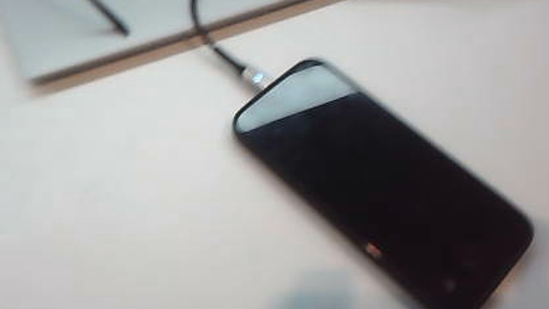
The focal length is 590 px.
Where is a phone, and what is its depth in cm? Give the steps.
Pixel: (419, 216)
Endpoints: (273, 82), (498, 282)
Span in pixels = sqrt((498 - 273)^2 + (282 - 82)^2) = 301 px
Actual span ≈ 16.3 cm
Depth = focal length * actual span / span in pixels = 590 * 16.3 / 301 = 32.0 cm
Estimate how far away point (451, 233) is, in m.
0.319
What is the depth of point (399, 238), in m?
0.316
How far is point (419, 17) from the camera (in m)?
0.412
